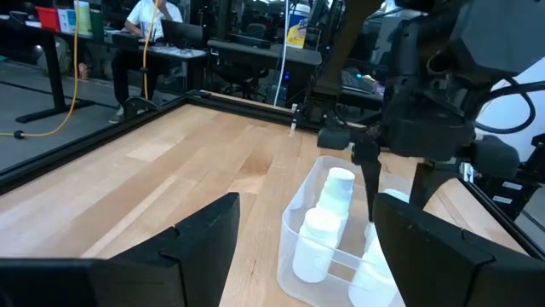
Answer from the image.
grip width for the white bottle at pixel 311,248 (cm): 3.3
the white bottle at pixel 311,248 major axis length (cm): 7.3
